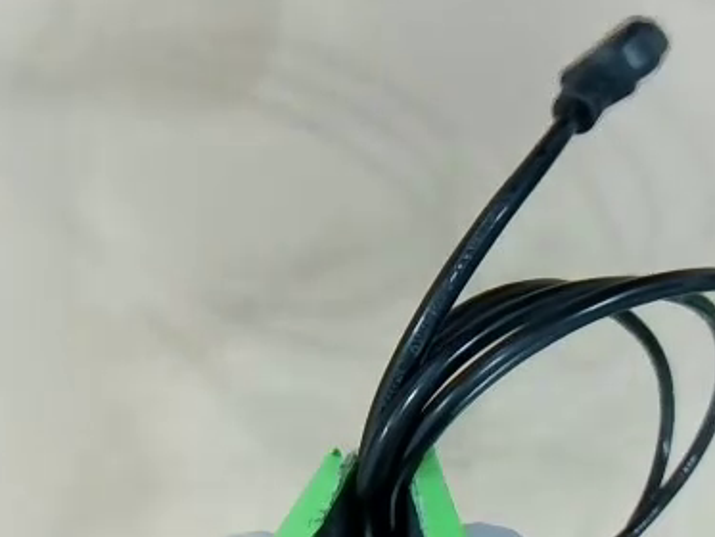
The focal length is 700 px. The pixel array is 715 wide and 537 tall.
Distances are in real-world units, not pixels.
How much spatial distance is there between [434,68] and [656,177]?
118mm

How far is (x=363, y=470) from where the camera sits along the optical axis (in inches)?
5.53

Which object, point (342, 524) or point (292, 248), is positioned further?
point (292, 248)

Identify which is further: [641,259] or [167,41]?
[641,259]

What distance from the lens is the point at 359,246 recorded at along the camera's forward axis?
1.012 feet

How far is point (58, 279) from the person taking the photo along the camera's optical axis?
305 millimetres

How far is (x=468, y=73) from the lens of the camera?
11.76 inches

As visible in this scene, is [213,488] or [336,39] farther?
[213,488]

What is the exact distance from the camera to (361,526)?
0.466 feet

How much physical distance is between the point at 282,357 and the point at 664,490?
21.2 centimetres

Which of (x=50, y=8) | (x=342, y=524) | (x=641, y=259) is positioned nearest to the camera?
(x=342, y=524)

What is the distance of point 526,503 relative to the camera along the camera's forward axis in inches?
13.04

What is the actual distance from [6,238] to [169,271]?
0.083m

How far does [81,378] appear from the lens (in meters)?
0.313

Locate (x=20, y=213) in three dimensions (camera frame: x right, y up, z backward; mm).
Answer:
(-158, 27, -300)

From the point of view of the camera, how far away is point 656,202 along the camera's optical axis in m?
0.311

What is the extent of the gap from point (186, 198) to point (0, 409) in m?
0.145

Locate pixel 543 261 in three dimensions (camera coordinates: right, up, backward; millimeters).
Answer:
(86, 4, -313)

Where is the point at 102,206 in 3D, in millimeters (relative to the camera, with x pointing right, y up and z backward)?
(-116, 29, -301)

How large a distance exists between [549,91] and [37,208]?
9.49 inches

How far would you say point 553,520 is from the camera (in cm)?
33.3

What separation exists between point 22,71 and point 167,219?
10.1 cm

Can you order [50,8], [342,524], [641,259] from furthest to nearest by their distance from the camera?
[641,259]
[50,8]
[342,524]
